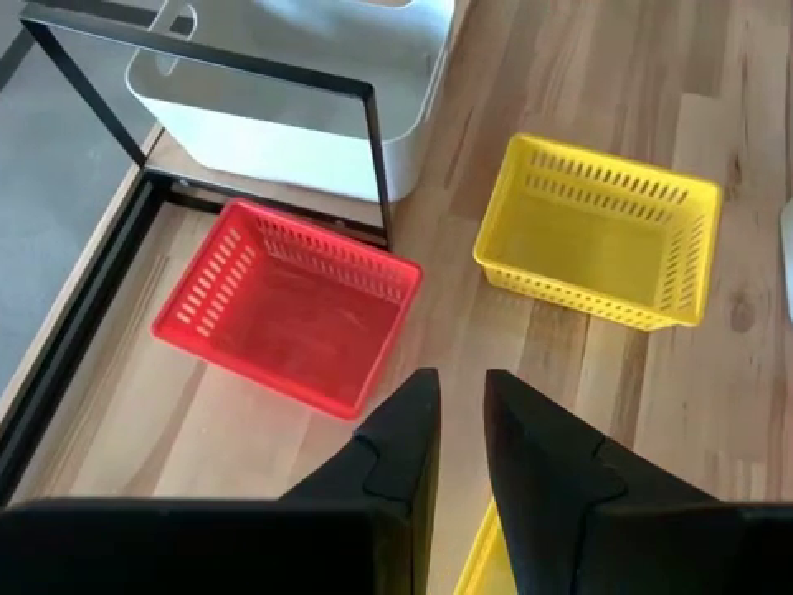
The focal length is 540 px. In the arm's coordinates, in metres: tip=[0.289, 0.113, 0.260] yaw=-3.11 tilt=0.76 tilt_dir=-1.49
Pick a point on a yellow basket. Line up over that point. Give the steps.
Yellow basket: pixel (595, 240)
Where the gripper would land: (457, 491)
Offset right in the image ~ 0.113 m
Offset up in the image ~ 0.189 m
Image right, in the arm's axes = (cos(yaw), sin(yaw)) = (cos(-3.11), sin(-3.11)) = (-1.000, -0.032)
Image up, in the arm's axes = (-sin(yaw), cos(yaw)) = (0.032, -1.000)
Move = offset right * image right + offset up * image up = 0.113 * (-1.000, -0.032) + 0.189 * (0.032, -1.000) = (-0.107, -0.193) m
Goal = tip + move = (0.289, 0.113) + (-0.107, -0.193) = (0.182, -0.080) m
Distance to move = sqrt((-0.107)**2 + (-0.193)**2) = 0.221 m
Lined up before the move (within 0.02 m)? 0.221 >= 0.02, so no
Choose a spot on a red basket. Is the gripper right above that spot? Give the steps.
Red basket: pixel (288, 306)
Where the gripper would land: (457, 491)
Offset right in the image ~ -0.127 m
Offset up in the image ~ 0.134 m
Image right, in the arm's axes = (cos(yaw), sin(yaw)) = (cos(-3.11), sin(-3.11)) = (-1.000, -0.032)
Image up, in the arm's axes = (-sin(yaw), cos(yaw)) = (0.032, -1.000)
Move = offset right * image right + offset up * image up = -0.127 * (-1.000, -0.032) + 0.134 * (0.032, -1.000) = (0.131, -0.130) m
Goal = tip + move = (0.289, 0.113) + (0.131, -0.130) = (0.420, -0.017) m
Distance to move = sqrt(0.131**2 + (-0.130)**2) = 0.185 m
Lined up (within 0.02 m)? 0.185 >= 0.02, so no
